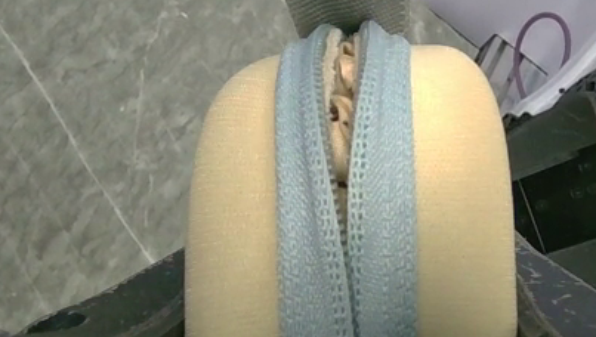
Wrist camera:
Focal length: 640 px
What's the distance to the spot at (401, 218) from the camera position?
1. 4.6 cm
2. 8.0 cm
2.
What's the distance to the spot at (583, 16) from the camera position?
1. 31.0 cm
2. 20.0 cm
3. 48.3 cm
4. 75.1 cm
4.
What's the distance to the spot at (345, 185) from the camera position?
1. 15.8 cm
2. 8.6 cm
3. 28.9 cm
2.
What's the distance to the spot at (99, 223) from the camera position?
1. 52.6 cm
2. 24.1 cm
1.
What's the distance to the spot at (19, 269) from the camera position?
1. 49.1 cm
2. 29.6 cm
1.
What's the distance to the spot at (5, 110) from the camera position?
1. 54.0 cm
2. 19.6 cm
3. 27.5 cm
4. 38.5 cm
1.
